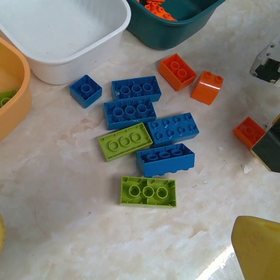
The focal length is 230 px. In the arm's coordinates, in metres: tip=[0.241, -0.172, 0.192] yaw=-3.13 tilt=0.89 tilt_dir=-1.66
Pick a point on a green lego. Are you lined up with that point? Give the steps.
Green lego: pixel (148, 191)
Where the gripper would land if it went straight down: (98, 239)
Error right in the image ≈ 0.056 m
Error up in the image ≈ 0.052 m
Image right, in the arm's axes = (cos(yaw), sin(yaw)) = (cos(-3.13), sin(-3.13)) = (-1.000, -0.012)
Image up, in the arm's axes = (-sin(yaw), cos(yaw)) = (0.012, -1.000)
Move = error right × image right + error up × image up = 0.056 × (-1.000, -0.012) + 0.052 × (0.012, -1.000) = (-0.055, -0.053) m
Goal = tip + move = (0.241, -0.172) + (-0.055, -0.053) = (0.186, -0.225) m
Distance to move = √((-0.055)² + (-0.053)²) = 0.076 m
Lined up (within 0.02 m)? 0.076 ≥ 0.02, so no
